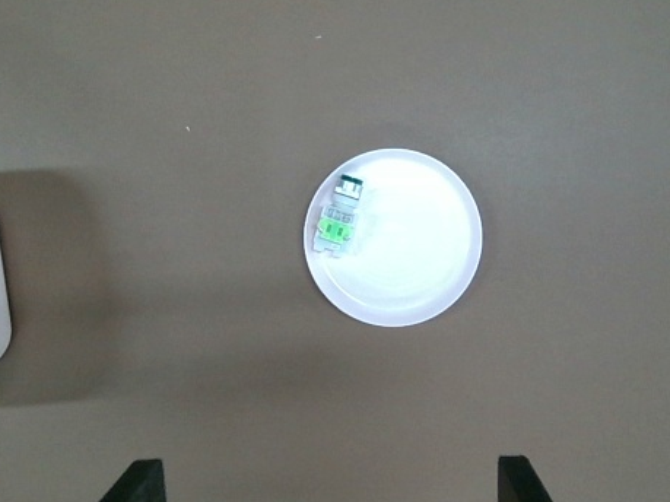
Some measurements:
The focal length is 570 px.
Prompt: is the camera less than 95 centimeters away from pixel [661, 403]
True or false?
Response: True

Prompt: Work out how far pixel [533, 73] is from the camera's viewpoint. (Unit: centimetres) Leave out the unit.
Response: 57.4

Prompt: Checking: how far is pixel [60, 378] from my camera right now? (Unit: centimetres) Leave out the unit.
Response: 64.2

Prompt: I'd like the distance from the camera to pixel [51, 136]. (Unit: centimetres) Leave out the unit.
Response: 62.2

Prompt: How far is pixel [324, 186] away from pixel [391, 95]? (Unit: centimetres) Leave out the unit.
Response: 11.8

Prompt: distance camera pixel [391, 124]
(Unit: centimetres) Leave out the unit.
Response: 59.1

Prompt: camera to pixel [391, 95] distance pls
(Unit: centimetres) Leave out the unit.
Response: 58.8

